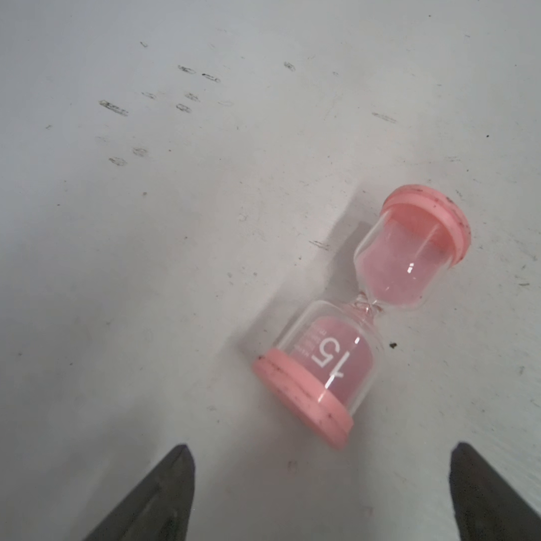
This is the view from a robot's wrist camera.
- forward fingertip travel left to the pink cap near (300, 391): 23 mm.
